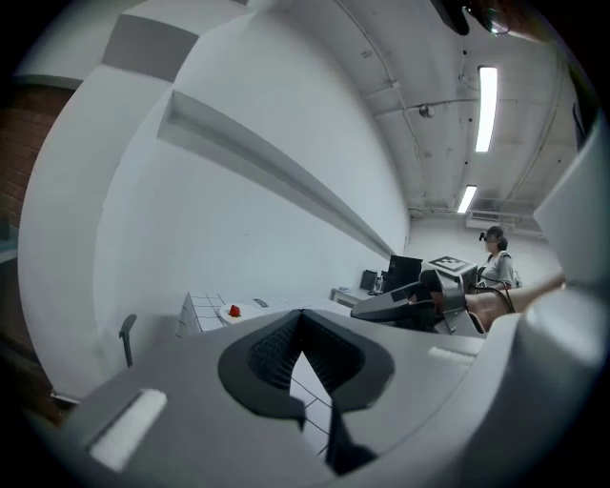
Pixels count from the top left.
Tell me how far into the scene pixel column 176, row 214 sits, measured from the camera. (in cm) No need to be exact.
Estimated at 47 centimeters.
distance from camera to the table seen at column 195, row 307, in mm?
379 millimeters.
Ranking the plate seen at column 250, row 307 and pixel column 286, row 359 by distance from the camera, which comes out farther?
It's the plate seen at column 250, row 307.
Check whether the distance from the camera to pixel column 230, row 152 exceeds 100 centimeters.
no
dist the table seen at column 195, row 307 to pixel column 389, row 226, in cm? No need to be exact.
Roughly 219 centimeters in a straight line.
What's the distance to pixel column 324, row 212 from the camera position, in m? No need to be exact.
Somewhere near 1.07 meters.
